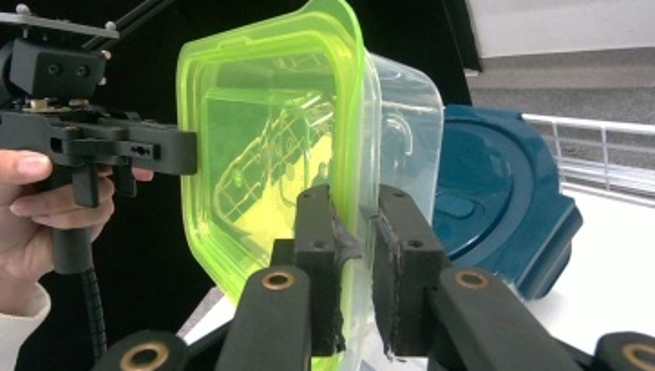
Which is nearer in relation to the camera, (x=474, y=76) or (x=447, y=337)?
(x=447, y=337)

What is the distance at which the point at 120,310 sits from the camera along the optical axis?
1.21 metres

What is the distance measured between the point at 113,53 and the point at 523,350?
1.23 meters

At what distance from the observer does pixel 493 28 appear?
1934 mm

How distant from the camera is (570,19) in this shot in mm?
1673

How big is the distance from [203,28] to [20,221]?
1090 mm

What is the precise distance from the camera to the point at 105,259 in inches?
45.20

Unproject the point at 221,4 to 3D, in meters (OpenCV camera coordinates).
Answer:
(-0.326, -0.555, 1.209)

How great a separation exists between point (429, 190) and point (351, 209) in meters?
0.05

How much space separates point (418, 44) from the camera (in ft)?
4.63

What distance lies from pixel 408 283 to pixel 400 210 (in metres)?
0.02

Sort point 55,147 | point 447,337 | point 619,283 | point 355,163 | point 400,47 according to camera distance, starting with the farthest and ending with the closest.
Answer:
1. point 400,47
2. point 619,283
3. point 55,147
4. point 355,163
5. point 447,337

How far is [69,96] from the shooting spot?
9.84 inches

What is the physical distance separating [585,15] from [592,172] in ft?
5.02

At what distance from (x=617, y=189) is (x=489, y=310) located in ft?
1.59

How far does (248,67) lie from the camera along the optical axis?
176 millimetres

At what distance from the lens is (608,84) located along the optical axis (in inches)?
63.94

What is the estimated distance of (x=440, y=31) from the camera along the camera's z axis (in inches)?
51.70

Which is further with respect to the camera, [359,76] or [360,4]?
[360,4]

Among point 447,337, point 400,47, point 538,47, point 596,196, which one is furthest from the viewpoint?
point 538,47

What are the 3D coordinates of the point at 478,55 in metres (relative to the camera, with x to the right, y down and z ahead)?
(0.789, -0.681, 2.088)

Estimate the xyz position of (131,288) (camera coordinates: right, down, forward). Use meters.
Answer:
(-0.621, 0.327, 1.216)

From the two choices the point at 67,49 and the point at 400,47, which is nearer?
the point at 67,49
